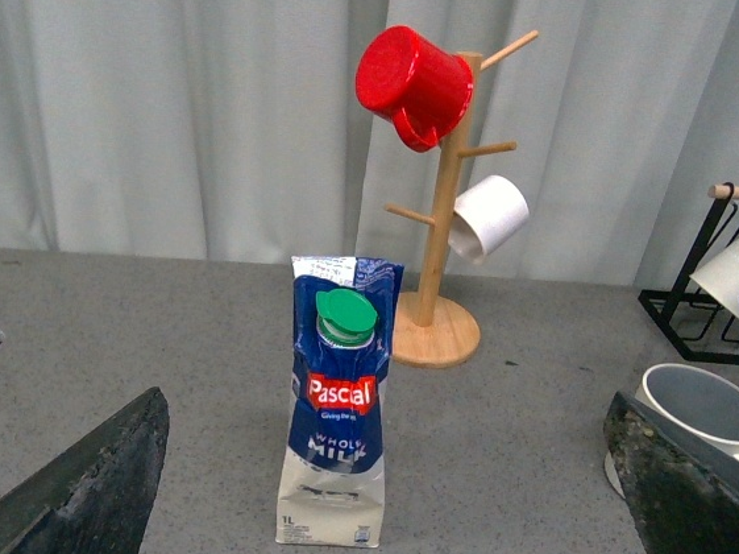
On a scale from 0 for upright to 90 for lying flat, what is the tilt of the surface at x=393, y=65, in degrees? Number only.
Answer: 23
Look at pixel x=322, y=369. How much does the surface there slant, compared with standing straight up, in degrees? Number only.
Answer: 32
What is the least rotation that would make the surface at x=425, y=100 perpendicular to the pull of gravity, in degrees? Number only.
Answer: 79
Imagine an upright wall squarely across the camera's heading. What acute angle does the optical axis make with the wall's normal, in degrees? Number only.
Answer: 30
